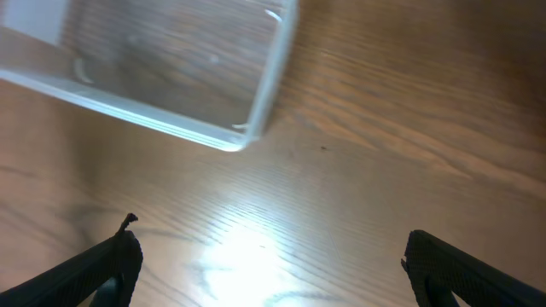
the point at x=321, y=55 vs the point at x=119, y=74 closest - the point at x=321, y=55
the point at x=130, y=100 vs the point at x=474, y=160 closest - the point at x=474, y=160
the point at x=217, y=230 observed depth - 13.8 in
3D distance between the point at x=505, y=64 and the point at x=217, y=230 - 14.7 in
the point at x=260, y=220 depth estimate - 13.4 in
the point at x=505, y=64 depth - 11.3 in
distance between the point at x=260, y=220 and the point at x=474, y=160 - 9.8 in
